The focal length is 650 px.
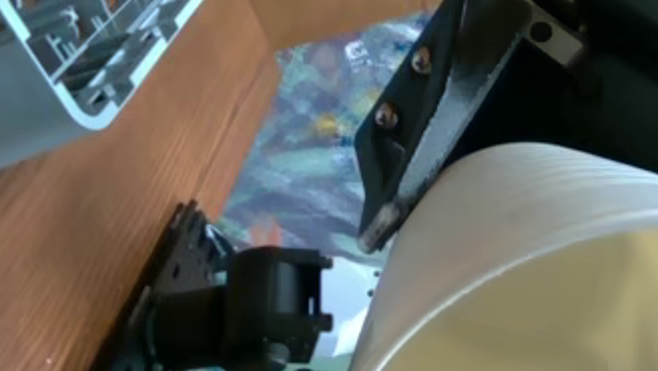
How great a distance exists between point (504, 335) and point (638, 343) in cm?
2.6

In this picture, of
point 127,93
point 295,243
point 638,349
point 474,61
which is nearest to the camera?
point 638,349

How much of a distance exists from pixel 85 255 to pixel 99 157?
8.8 centimetres

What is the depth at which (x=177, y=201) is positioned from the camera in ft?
2.123

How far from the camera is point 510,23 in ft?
0.528

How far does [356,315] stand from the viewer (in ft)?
1.519

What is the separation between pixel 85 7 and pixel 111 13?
1.64 inches

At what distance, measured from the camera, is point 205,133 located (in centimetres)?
73.1

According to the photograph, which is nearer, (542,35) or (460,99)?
(460,99)

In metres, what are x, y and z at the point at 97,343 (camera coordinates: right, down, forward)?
(-0.177, 0.121, 0.501)

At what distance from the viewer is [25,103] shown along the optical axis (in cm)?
37.3

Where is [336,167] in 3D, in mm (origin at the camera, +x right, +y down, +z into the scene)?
(12, -31, 1100)

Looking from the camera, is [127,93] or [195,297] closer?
[127,93]

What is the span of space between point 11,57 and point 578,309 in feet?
1.085

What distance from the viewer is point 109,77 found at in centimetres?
44.8

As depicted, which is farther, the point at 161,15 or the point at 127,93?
the point at 161,15

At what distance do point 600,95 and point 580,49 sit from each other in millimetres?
13

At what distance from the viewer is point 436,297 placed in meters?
0.078

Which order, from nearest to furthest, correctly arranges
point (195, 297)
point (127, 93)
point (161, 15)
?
1. point (127, 93)
2. point (195, 297)
3. point (161, 15)

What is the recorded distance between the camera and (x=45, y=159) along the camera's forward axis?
49.2cm

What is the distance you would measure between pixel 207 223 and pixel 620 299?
21.64 inches

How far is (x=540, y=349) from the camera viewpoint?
13.7 centimetres

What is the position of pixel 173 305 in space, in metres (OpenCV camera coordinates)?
(-0.119, 0.092, 0.504)
